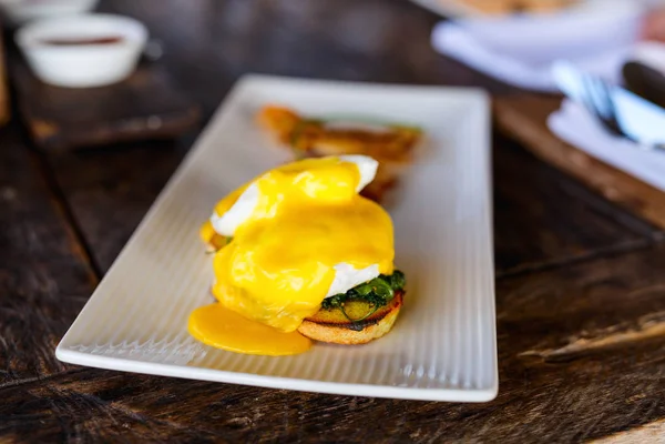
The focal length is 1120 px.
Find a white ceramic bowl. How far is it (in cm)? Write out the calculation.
Location: (82, 54)
Edge pixels: (22, 50), (144, 47)
Span in the image = sqrt((144 - 22)^2 + (50 - 47)^2) = 122 px
Actual span ≈ 8.1 cm
Distance from the camera = focal length * actual span / span in the image = 1120 * 8.1 / 122 = 74.4 cm
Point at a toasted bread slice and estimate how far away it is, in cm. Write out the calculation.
Location: (349, 329)
Edge pixels: (300, 332), (398, 313)
Span in the image = sqrt((398 - 300)^2 + (332 - 313)^2) = 100 px
Actual span ≈ 4.4 cm
Distance from the camera = focal length * actual span / span in the image = 1120 * 4.4 / 100 = 49.3 cm
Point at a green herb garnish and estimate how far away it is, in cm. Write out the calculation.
Location: (368, 294)
Edge pixels: (324, 309), (405, 281)
Span in the image = sqrt((405 - 324)^2 + (309 - 281)^2) = 86 px
Actual span ≈ 3.9 cm
Distance from the camera = focal length * actual span / span in the image = 1120 * 3.9 / 86 = 50.8 cm
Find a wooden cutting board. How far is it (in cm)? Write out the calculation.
Location: (103, 108)
Edge pixels: (19, 108), (198, 110)
Span in the image = sqrt((198 - 19)^2 + (110 - 108)^2) = 179 px
Actual span ≈ 11.4 cm
Distance from the camera = focal length * actual span / span in the image = 1120 * 11.4 / 179 = 71.3 cm
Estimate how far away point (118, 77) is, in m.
0.75
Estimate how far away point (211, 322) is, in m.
0.50
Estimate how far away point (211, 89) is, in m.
0.82
